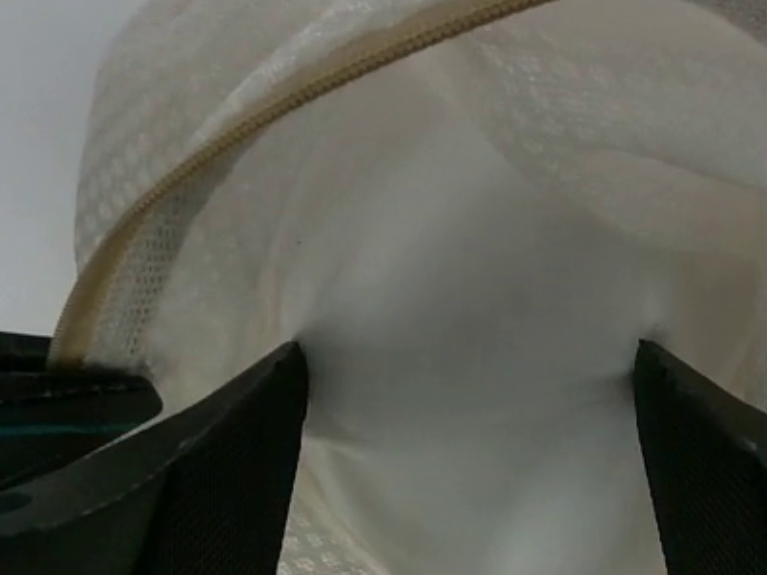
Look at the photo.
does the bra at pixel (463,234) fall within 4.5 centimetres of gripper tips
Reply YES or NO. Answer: YES
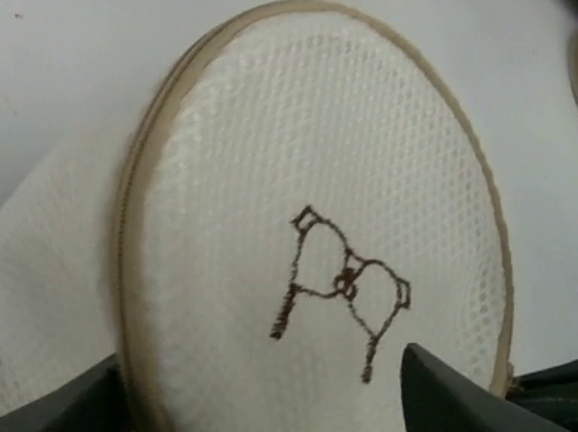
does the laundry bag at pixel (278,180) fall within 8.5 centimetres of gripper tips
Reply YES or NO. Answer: YES
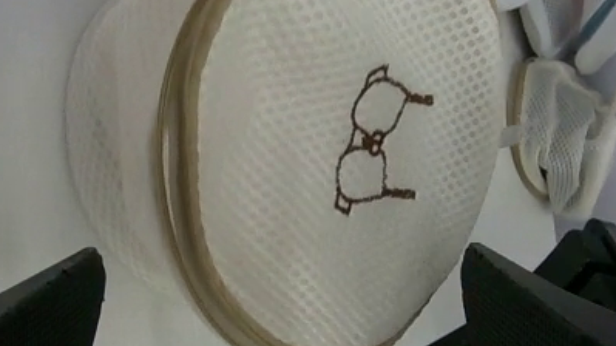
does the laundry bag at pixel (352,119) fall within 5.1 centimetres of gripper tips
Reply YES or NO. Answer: NO
